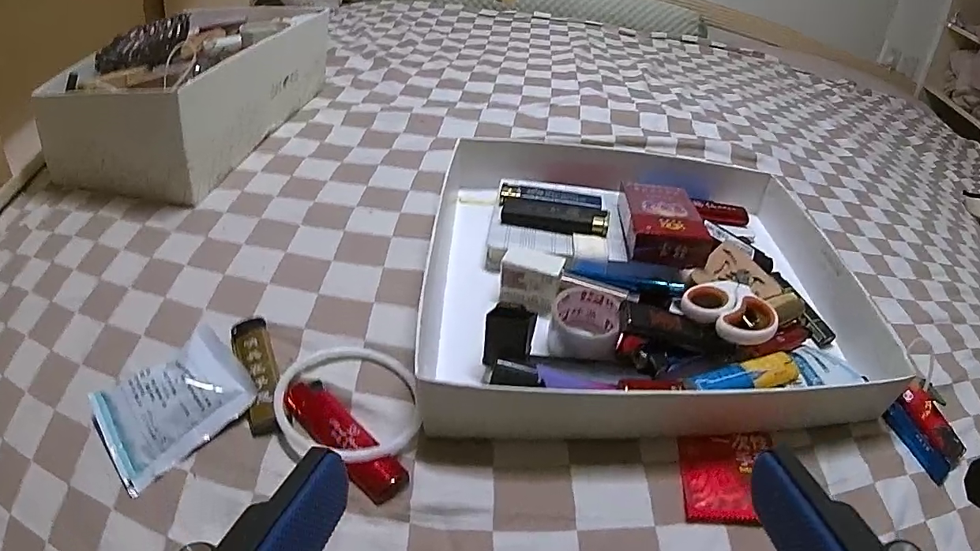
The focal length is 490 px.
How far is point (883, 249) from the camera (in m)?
0.47
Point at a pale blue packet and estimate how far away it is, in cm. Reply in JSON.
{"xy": [170, 407], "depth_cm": 19.3}
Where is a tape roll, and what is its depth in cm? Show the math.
Pixel: (582, 318)
Edge pixels: (551, 318), (619, 328)
Apparent size = √((619 - 551)² + (328 - 318)²) = 69 px
True size ≈ 4.0 cm
Depth = focal length · true size / apparent size = 490 · 4.0 / 69 = 28.4 cm
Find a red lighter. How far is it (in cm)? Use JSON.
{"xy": [319, 411], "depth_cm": 22.7}
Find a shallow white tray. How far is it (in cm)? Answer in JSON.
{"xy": [455, 400], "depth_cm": 21.9}
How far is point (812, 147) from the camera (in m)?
0.65
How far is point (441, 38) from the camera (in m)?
0.77
